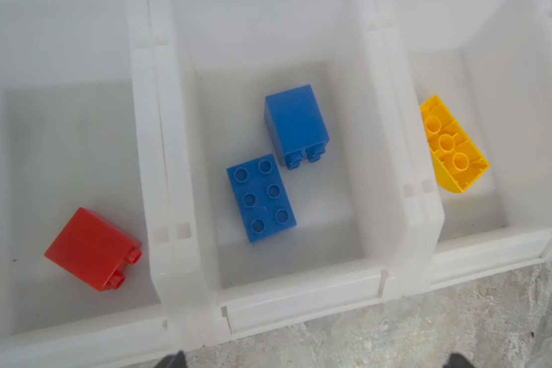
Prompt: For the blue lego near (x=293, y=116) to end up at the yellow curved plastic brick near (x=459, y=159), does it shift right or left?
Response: Right

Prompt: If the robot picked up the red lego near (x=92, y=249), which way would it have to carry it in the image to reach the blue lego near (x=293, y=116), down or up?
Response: Up

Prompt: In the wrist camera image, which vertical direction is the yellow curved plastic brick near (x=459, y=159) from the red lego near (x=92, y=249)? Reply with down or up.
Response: Up

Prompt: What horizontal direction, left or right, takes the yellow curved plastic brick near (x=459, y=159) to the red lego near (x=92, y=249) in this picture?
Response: Left

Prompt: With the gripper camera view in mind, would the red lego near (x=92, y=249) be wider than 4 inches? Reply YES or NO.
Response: NO

